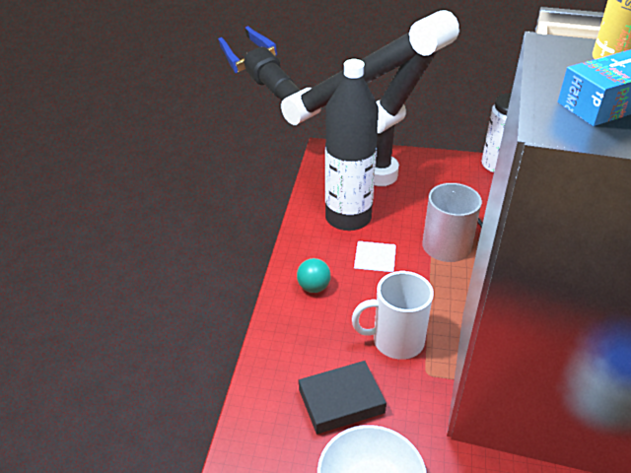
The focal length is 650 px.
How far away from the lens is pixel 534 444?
838 millimetres

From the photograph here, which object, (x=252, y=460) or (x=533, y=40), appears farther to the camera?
(x=252, y=460)

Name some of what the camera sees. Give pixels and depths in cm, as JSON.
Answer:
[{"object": "mug", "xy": [394, 323], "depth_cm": 93.1}, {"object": "ball", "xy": [314, 275], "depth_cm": 104.4}, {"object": "bottle", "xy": [350, 151], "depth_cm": 108.1}, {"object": "box", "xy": [341, 396], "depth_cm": 90.0}]

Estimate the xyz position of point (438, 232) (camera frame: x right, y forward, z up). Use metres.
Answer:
(0.207, 1.102, 0.008)

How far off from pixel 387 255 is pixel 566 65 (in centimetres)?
53.4

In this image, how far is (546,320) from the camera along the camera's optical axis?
2.270 ft

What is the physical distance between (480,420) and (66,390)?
1.598 metres

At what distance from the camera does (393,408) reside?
3.006 feet

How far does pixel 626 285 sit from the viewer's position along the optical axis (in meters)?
0.634

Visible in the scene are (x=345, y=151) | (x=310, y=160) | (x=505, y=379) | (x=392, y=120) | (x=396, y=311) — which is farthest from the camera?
(x=310, y=160)

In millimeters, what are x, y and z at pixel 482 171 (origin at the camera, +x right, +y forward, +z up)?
(341, 1332, 132)

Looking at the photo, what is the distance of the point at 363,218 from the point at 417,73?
0.271m

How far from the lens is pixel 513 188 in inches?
23.63

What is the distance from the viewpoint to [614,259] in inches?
24.33

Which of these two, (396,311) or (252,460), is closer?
(252,460)

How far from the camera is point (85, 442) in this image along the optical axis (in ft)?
6.282

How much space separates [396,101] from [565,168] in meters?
0.628

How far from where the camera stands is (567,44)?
70.6 centimetres
